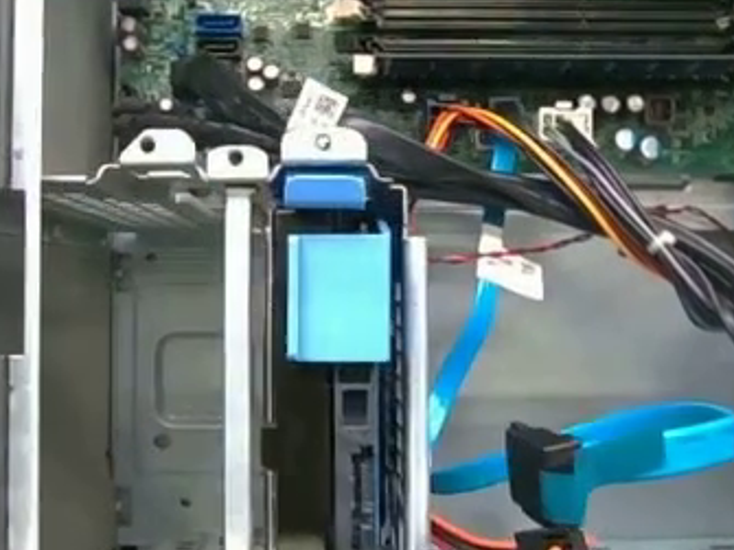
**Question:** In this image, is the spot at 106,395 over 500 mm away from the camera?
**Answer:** no

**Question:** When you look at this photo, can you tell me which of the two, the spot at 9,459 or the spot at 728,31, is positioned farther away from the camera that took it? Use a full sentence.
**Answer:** Between the spot at 9,459 and the spot at 728,31, the more distant from the lens is the spot at 728,31.

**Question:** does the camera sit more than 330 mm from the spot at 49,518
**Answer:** no

